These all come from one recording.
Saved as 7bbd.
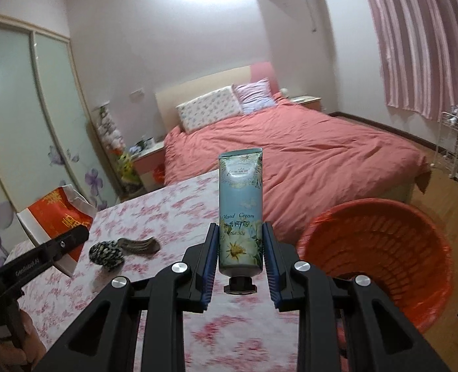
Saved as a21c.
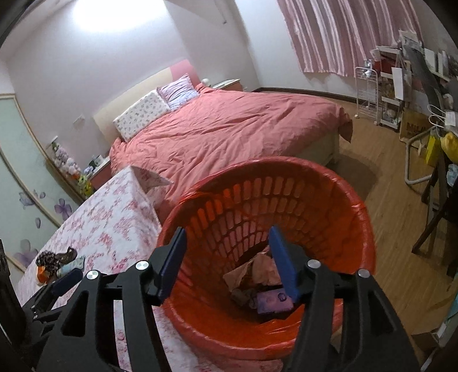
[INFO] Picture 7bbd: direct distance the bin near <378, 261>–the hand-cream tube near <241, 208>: 0.44 m
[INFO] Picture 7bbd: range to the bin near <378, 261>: 0.35 m
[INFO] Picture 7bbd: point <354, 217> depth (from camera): 0.34 m
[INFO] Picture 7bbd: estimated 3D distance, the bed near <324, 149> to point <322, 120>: 0.52 m
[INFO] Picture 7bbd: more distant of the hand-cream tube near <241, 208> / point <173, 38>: point <173, 38>
